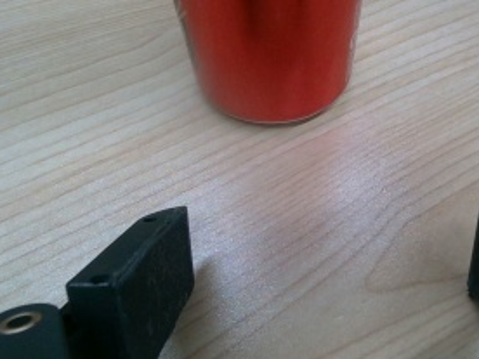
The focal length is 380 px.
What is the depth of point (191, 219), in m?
0.11
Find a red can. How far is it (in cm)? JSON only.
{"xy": [271, 47], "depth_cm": 10.5}
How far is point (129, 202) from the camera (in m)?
0.12
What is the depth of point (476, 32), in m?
0.16
